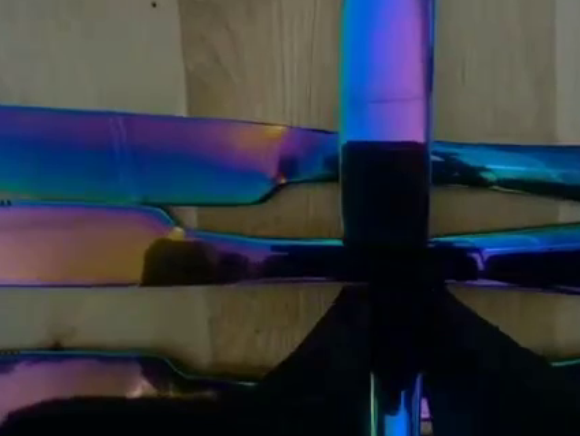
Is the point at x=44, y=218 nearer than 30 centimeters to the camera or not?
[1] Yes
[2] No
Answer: 1
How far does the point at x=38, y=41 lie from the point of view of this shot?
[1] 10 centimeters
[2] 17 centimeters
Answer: 1
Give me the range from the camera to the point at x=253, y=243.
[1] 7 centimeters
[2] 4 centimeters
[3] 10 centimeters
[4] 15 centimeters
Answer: 3
